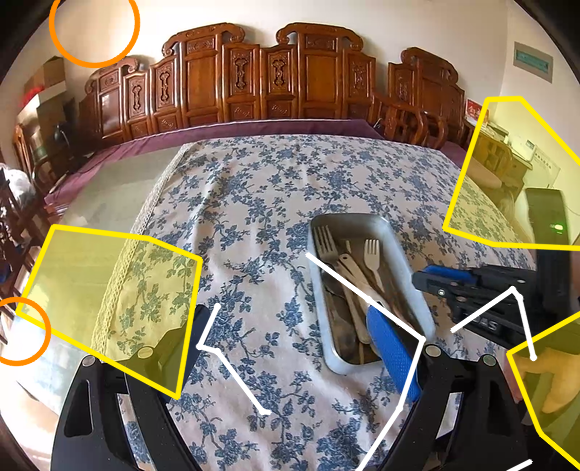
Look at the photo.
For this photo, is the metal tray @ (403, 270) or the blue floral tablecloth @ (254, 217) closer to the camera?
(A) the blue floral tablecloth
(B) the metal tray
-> B
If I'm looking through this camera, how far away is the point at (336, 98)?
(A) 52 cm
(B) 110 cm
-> B
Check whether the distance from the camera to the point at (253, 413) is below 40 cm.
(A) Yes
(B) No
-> A
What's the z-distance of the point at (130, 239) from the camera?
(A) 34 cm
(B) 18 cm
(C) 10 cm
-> A
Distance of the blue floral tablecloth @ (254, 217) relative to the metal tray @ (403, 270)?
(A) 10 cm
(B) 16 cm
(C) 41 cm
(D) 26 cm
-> D
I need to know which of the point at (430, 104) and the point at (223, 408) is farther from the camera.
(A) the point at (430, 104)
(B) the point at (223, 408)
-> A
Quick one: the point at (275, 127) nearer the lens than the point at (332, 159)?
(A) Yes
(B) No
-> B
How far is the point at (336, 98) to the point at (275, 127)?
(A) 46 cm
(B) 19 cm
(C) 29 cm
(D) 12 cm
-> A
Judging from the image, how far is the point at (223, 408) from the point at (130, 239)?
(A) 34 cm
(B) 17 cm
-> A
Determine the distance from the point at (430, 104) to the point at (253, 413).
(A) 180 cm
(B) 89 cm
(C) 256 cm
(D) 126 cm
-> A
